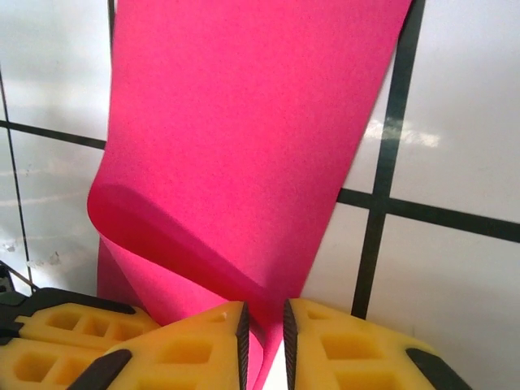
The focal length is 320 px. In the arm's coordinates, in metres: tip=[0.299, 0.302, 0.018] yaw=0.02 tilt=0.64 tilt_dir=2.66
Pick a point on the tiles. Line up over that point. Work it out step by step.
Tiles: at (455, 106)
Spot straight below the gripper: (276, 309)
Offset right in the picture: about 0.043 m
Offset up in the picture: about 0.056 m
Picture right, in the arm's axes = (cos(yaw), sin(yaw)) = (cos(0.02), sin(0.02)) = (1.000, 0.020)
Picture up, in the arm's axes = (-sin(yaw), cos(yaw)) = (-0.020, 1.000)
Move = offset right * picture right + offset up * picture up = 0.043 * (1.000, 0.020) + 0.056 * (-0.020, 1.000) = (0.042, 0.057) m
New position = tip + move = (0.299, 0.302) + (0.042, 0.057) = (0.341, 0.359) m
Distance to move = sqrt(0.042^2 + 0.057^2) = 0.071 m
Lined up before the move (within 0.02 m)? 0.071 >= 0.02, so no
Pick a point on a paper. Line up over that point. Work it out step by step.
Paper: at (244, 122)
Spot straight below the gripper: (276, 309)
Offset right in the picture: about -0.008 m
Offset up in the picture: about 0.055 m
Picture right, in the arm's axes = (cos(yaw), sin(yaw)) = (cos(0.02), sin(0.02)) = (1.000, 0.020)
Picture up, in the arm's axes = (-sin(yaw), cos(yaw)) = (-0.020, 1.000)
Move = offset right * picture right + offset up * picture up = -0.008 * (1.000, 0.020) + 0.055 * (-0.020, 1.000) = (-0.009, 0.055) m
New position = tip + move = (0.299, 0.302) + (-0.009, 0.055) = (0.290, 0.357) m
Distance to move = sqrt((-0.009)^2 + 0.055^2) = 0.056 m
Lined up before the move (within 0.02 m)? 0.056 >= 0.02, so no
